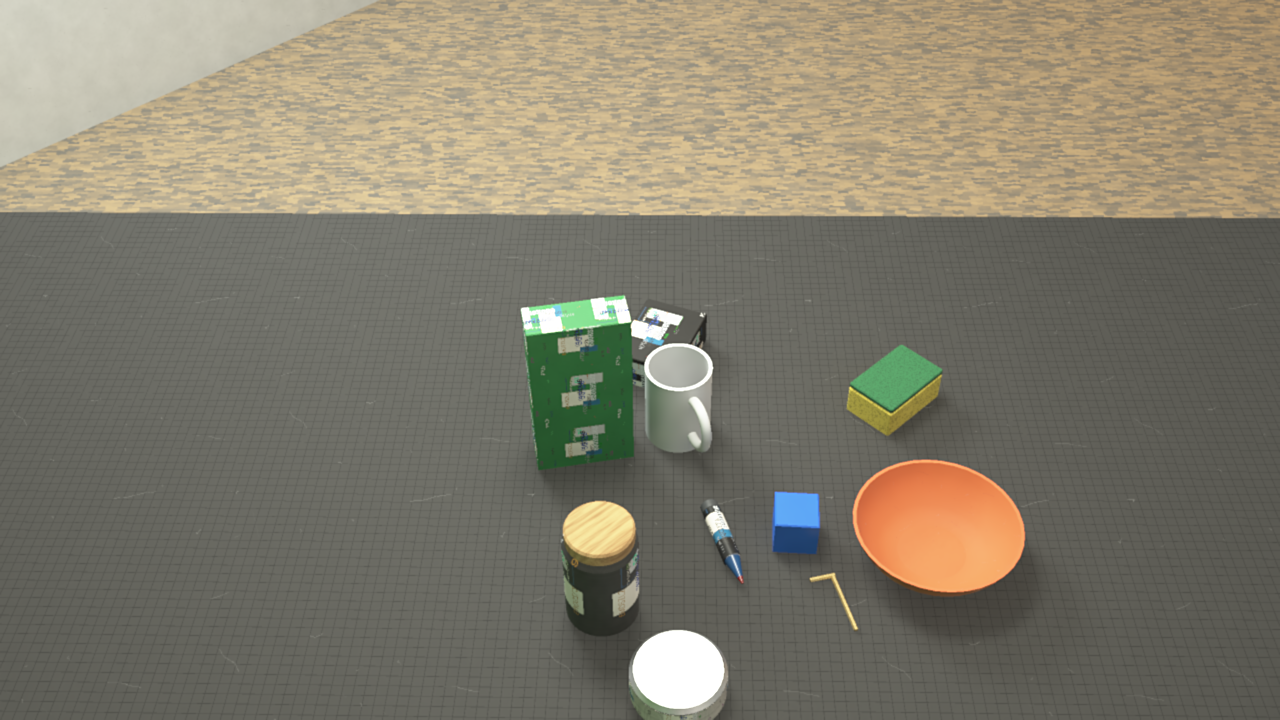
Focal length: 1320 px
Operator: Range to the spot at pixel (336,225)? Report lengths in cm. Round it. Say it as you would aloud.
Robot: One hundred sixty-four centimetres
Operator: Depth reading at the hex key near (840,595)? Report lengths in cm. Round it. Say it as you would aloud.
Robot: One hundred twenty-two centimetres
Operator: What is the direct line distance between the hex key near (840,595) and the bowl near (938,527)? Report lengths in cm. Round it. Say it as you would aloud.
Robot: Thirteen centimetres
